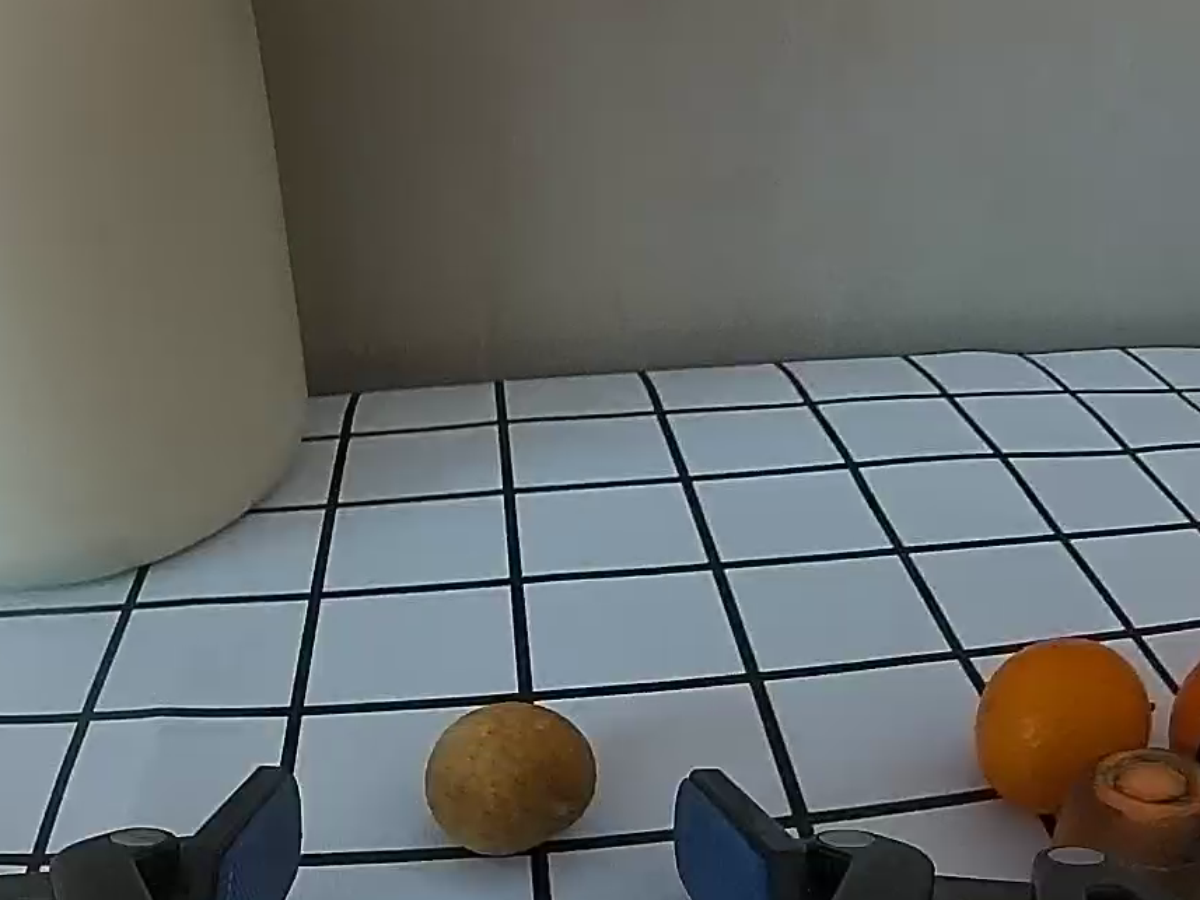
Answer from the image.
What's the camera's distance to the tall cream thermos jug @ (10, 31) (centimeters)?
18.8 centimeters or so.
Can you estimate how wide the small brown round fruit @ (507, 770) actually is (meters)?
Looks like 0.028 meters.
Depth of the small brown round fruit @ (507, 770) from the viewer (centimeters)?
Around 16.7 centimeters.
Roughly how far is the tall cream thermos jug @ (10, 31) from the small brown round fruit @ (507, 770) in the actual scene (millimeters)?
181 millimeters
